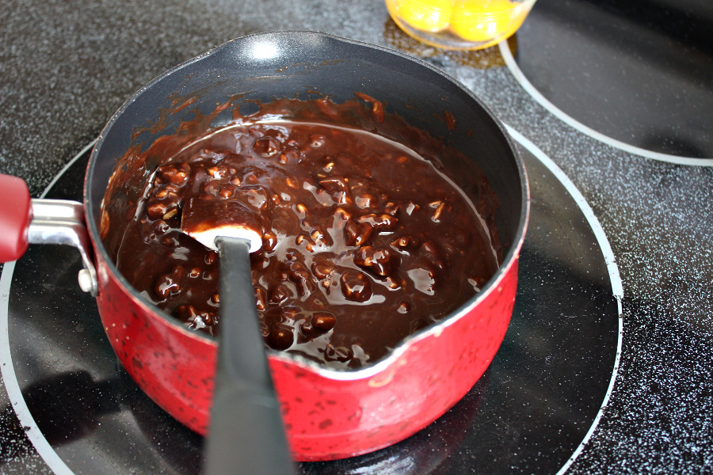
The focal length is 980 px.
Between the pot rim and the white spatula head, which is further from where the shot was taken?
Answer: white spatula head
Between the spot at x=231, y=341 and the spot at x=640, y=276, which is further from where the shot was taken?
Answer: spot at x=640, y=276
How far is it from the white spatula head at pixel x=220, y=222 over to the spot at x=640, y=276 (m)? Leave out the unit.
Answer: 0.199
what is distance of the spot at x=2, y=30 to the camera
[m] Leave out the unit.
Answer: 0.579
